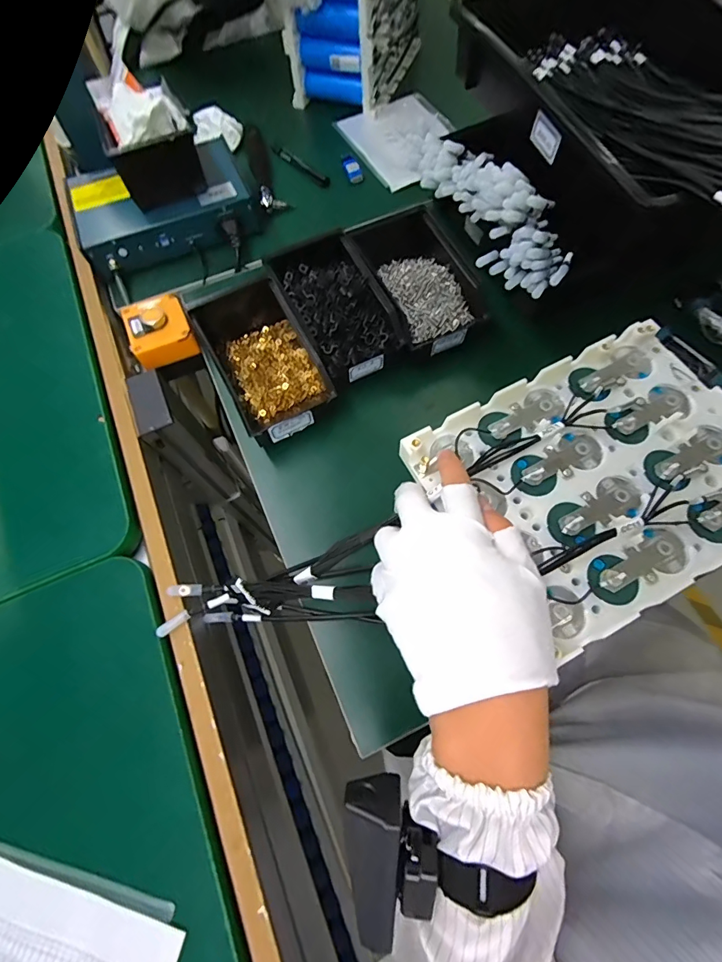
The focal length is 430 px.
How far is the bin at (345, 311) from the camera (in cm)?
50.4
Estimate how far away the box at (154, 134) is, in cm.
55.2
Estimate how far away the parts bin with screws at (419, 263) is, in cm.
52.2
